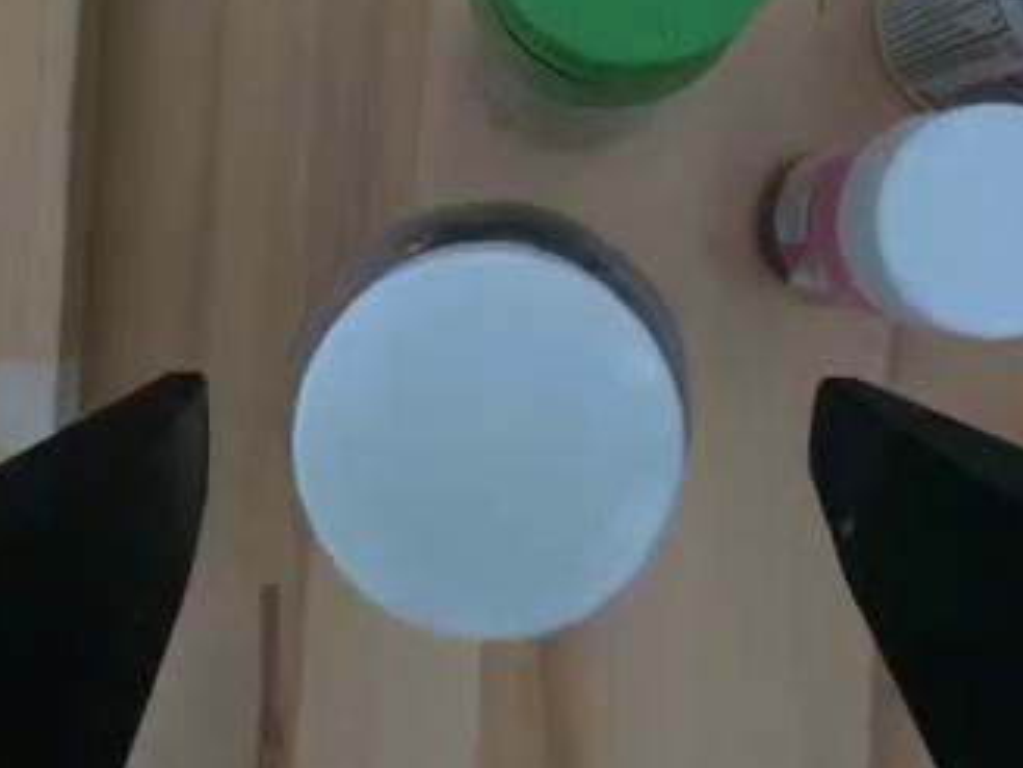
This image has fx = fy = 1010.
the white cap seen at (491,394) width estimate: 4.7 centimeters
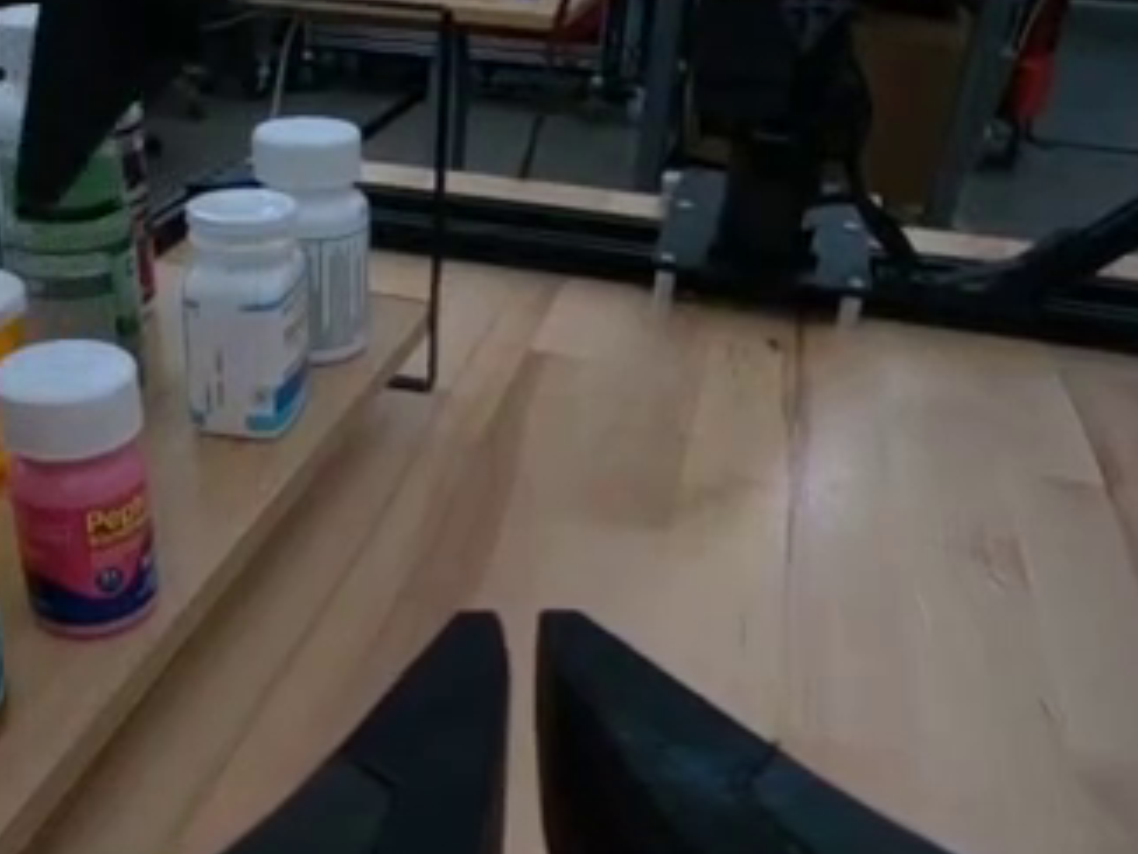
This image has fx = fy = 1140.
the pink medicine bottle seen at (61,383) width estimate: 3.6 centimeters
